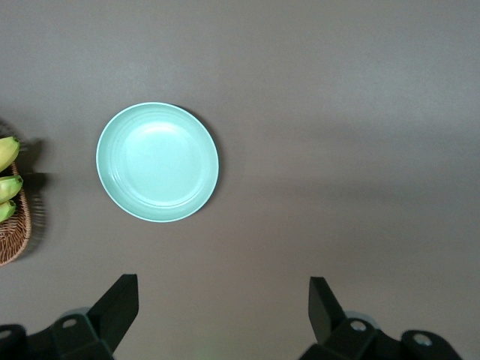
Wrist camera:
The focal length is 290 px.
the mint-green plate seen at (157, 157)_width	20 centimetres
